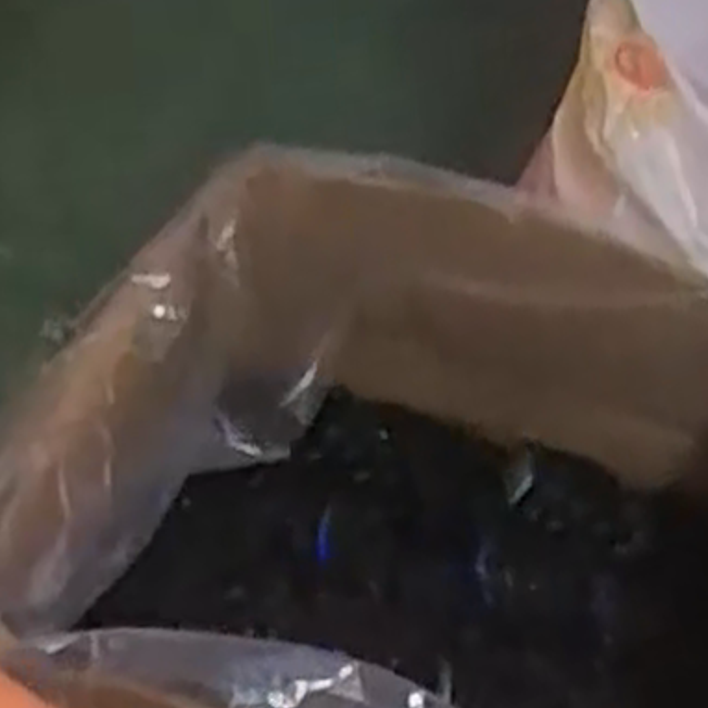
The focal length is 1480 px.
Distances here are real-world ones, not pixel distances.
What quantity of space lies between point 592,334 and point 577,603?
0.18 metres

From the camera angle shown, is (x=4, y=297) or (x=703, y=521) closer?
(x=703, y=521)

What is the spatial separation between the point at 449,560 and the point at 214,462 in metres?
0.17

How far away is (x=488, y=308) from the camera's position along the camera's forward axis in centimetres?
100.8

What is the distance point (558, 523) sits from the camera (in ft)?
3.45

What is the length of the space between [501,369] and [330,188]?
0.669ft

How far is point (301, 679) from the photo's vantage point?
0.73m

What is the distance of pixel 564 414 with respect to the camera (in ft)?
3.52

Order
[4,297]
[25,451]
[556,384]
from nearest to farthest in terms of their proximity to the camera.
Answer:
1. [25,451]
2. [556,384]
3. [4,297]

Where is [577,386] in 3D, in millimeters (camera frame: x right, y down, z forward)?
(158, 23, 1040)

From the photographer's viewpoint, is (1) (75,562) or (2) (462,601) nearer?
(1) (75,562)

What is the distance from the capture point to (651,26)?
3.325ft

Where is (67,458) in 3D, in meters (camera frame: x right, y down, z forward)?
(-0.162, 0.059, 0.846)

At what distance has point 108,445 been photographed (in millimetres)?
861

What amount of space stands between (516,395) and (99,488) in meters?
0.34

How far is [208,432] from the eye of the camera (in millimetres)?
970

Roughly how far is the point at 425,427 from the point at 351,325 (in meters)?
0.12

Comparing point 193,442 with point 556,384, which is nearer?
point 193,442

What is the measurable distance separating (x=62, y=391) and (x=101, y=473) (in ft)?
0.18

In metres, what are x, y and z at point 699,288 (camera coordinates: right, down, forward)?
(0.209, -0.040, 0.887)

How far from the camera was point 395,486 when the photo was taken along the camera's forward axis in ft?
3.68

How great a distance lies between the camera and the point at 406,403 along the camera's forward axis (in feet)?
3.69

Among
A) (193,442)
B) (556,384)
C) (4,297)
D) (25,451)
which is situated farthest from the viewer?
(4,297)
